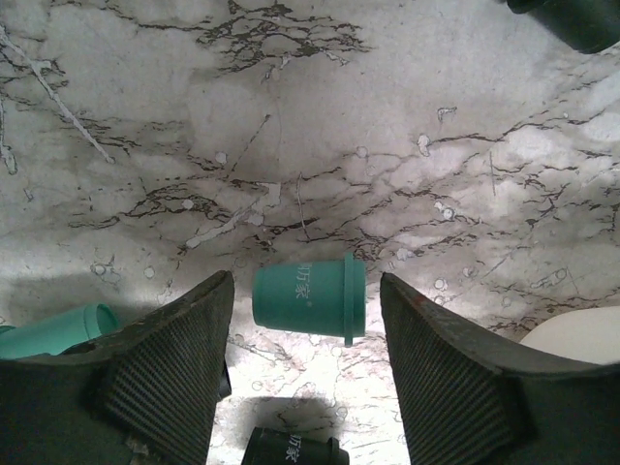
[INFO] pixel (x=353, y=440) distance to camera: 18 cm.
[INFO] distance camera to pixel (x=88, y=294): 16 cm.
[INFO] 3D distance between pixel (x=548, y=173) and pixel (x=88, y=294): 21 cm.
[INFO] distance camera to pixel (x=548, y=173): 17 cm.
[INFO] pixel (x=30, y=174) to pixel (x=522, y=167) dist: 21 cm.
